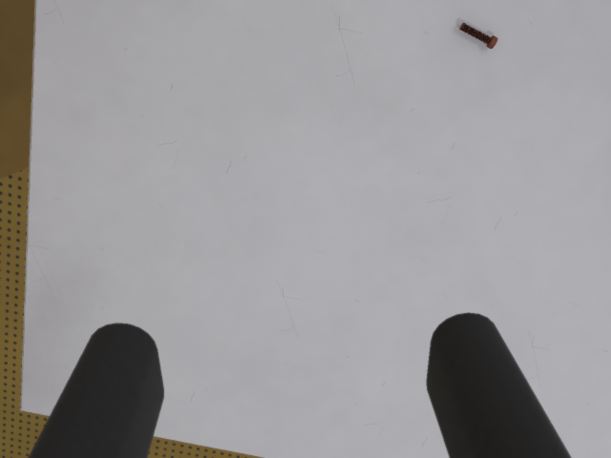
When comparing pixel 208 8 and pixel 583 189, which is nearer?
pixel 208 8

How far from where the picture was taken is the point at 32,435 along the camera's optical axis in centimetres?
144.4

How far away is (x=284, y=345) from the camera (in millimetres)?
349

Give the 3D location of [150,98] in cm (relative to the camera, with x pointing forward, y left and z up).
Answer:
(30.2, 8.5, 7.2)

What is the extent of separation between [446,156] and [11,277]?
1.26 metres

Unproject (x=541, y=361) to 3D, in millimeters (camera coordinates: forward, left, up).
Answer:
(344, -148, -83)

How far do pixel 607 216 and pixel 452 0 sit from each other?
149 mm

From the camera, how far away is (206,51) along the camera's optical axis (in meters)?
0.29

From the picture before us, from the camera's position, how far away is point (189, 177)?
316 millimetres

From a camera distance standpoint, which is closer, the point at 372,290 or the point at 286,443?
the point at 372,290

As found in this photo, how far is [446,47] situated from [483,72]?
0.02m

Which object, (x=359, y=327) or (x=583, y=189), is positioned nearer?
(x=583, y=189)

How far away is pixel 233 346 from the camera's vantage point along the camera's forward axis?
350mm

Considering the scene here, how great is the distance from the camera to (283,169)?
1.023 ft

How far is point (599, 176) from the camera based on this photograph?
0.31m

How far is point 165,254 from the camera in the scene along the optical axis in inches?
13.06

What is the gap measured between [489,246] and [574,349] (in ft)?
0.29
